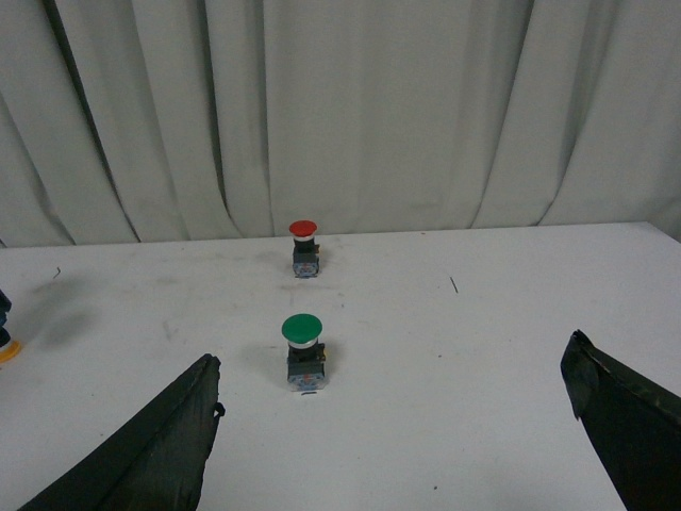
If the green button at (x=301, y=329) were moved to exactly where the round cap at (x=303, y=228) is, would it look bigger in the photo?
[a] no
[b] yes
a
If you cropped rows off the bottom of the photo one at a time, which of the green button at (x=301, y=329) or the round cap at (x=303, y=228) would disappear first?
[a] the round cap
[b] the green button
b
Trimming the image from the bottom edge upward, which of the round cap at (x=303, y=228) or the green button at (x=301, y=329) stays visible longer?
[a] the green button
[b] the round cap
b
